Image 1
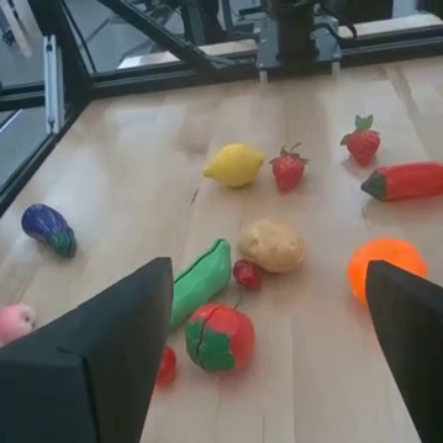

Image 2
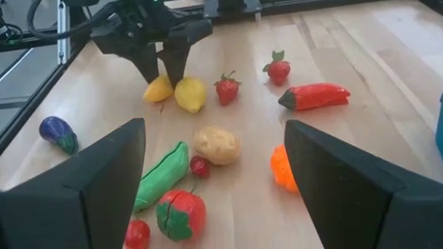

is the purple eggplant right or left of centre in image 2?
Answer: left
